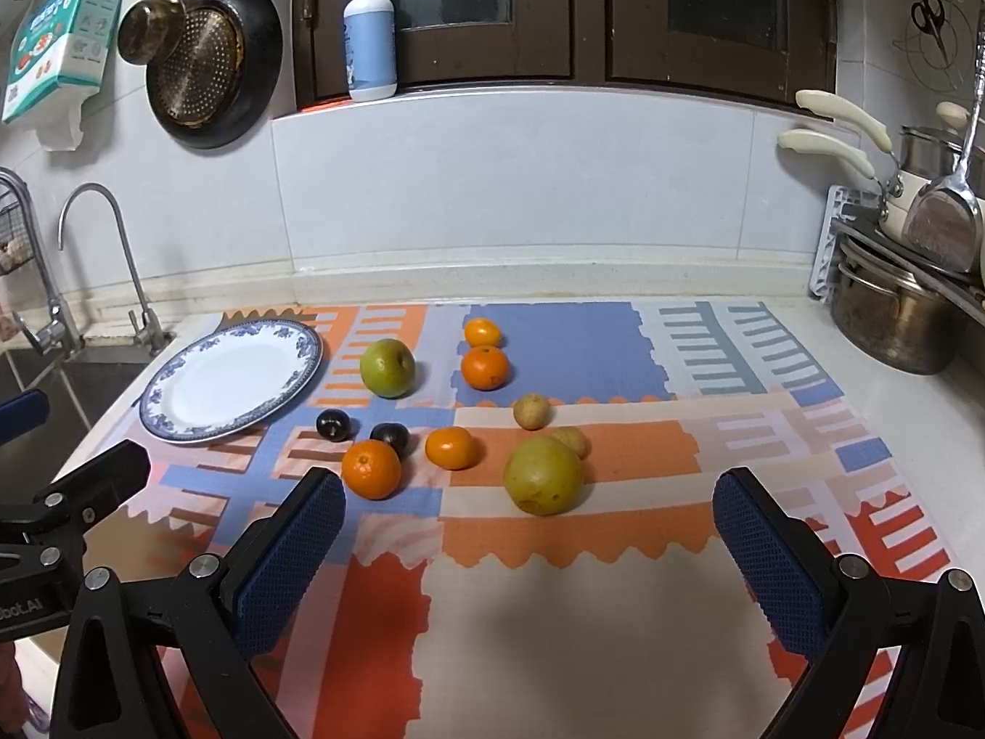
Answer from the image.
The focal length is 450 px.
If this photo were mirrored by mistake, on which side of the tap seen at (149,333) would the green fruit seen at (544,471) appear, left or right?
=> Left.
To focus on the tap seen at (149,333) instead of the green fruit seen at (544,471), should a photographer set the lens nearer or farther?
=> Farther.
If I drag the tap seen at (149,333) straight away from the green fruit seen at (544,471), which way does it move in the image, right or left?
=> Left.
